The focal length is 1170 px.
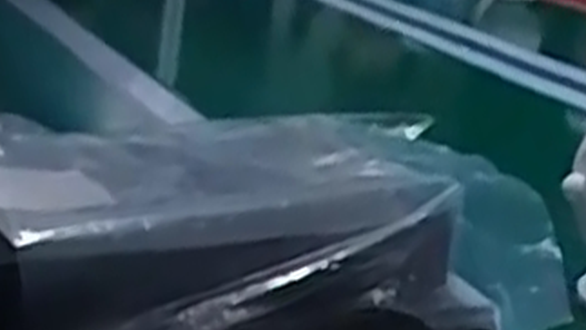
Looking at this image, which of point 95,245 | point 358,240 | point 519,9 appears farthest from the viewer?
point 519,9

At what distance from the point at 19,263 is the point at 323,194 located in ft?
0.432

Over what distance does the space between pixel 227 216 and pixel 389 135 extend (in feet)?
0.517

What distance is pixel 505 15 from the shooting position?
72.13 inches

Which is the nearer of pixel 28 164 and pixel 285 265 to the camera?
pixel 285 265

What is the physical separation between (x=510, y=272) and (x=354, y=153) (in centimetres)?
9.6

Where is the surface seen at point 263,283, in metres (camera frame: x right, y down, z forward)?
(-0.011, 0.047, 0.465)

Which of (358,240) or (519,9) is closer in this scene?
(358,240)

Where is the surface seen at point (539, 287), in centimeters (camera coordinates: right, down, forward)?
(11.2, 5.5, 52.8)

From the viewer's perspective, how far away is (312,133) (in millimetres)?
597

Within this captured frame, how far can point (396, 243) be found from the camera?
1.608ft

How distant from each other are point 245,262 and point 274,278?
0.013 m

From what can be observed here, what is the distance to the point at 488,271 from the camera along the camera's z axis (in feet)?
1.740

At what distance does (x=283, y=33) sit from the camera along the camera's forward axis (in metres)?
2.981

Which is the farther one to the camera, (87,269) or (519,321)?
(519,321)

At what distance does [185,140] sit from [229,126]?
0.088ft

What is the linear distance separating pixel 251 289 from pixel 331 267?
0.109 ft

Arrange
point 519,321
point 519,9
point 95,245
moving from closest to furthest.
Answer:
point 95,245 < point 519,321 < point 519,9

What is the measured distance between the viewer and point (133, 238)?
43.7cm

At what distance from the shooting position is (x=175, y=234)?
44.4cm

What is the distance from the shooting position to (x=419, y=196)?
0.499 metres

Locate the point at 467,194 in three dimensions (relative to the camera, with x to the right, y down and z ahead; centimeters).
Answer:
(7.7, 1.3, 51.6)

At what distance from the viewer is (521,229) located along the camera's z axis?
53.5 centimetres
